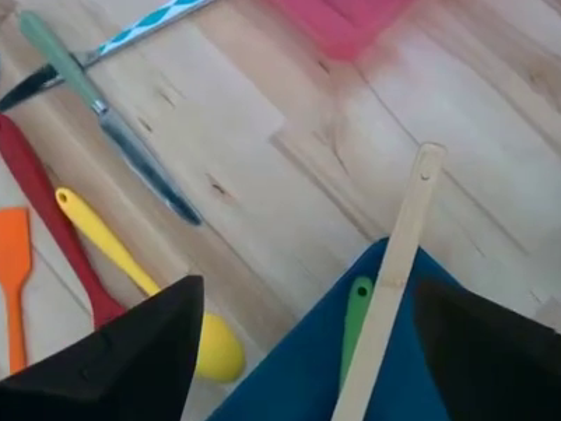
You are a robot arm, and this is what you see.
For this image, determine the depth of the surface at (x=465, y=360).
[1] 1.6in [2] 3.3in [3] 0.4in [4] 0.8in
[2]
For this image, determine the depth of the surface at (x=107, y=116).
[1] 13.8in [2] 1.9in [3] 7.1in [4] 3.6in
[1]
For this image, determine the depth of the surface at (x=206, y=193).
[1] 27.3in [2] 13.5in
[2]
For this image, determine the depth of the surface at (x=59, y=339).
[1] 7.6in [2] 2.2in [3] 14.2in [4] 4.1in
[3]
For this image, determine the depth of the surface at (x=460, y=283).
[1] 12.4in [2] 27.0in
[1]
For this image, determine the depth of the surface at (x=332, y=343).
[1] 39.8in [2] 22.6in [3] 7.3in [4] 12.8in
[4]
